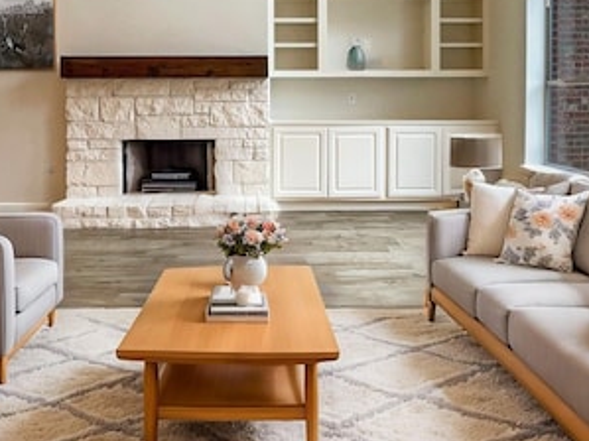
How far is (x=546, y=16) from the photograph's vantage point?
756 cm

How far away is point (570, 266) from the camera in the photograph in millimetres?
4025

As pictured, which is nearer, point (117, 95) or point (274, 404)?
point (274, 404)

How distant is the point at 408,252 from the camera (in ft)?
21.7

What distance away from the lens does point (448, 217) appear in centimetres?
449

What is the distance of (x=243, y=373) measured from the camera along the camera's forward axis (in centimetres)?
323

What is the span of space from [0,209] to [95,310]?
417 cm

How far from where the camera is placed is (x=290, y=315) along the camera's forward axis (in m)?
3.26

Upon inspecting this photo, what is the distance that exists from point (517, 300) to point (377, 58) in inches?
235

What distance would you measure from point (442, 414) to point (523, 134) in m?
5.02

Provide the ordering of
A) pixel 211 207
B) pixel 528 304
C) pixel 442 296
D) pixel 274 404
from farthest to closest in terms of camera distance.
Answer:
pixel 211 207
pixel 442 296
pixel 528 304
pixel 274 404

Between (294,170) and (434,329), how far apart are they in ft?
14.3

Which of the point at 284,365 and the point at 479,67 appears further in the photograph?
the point at 479,67

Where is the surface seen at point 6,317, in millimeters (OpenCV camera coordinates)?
(-1226, 413, 3495)

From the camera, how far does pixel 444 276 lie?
429 cm

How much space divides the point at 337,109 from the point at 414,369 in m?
5.68

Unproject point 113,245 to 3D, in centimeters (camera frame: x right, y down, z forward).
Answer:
(-156, 21, 703)

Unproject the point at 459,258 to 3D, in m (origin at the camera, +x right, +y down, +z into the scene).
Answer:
(0.87, 0.20, 4.39)

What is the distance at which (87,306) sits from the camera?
4.93 m

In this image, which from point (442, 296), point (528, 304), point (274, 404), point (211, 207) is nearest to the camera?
point (274, 404)

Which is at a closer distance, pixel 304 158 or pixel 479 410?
pixel 479 410

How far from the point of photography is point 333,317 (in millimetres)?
4663

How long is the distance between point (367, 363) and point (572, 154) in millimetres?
3997
